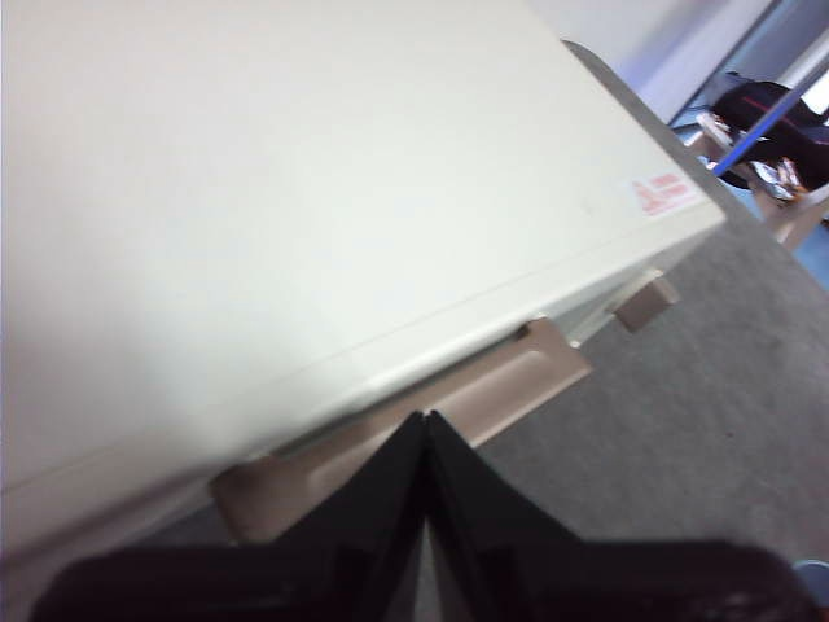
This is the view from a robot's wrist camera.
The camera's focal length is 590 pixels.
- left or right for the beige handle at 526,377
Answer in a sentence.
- To center on the beige handle at 526,377, the arm must translate right.
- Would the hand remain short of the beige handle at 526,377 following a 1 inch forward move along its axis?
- Yes
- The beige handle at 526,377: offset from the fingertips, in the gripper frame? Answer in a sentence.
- In gripper coordinates, the offset from the fingertips to the beige handle at 526,377 is 34 mm right, 22 mm down and 78 mm forward.
